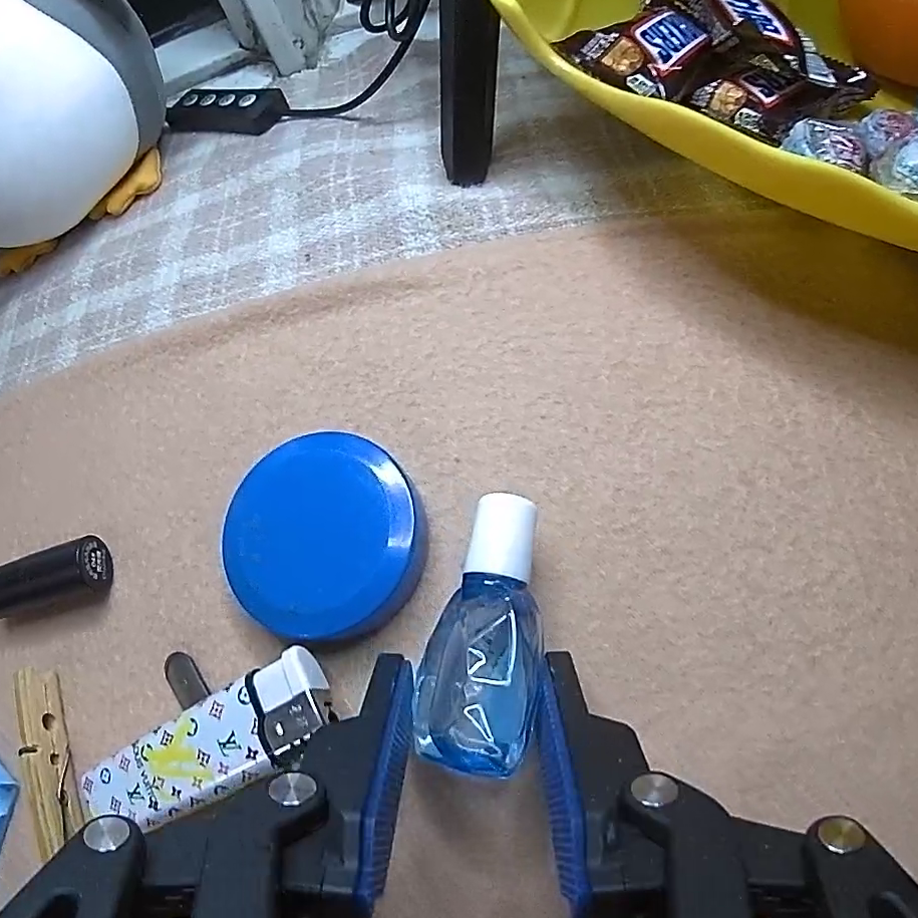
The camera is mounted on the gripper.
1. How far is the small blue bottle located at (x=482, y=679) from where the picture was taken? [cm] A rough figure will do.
about 12 cm
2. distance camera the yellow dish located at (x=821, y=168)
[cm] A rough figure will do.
about 10 cm
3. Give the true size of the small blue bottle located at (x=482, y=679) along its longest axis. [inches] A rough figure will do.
about 2 in
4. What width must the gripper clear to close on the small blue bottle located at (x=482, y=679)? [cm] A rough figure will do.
about 2 cm
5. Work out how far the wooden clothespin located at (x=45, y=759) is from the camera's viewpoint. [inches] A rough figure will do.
about 5 in
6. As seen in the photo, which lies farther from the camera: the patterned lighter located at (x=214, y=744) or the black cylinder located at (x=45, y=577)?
the black cylinder
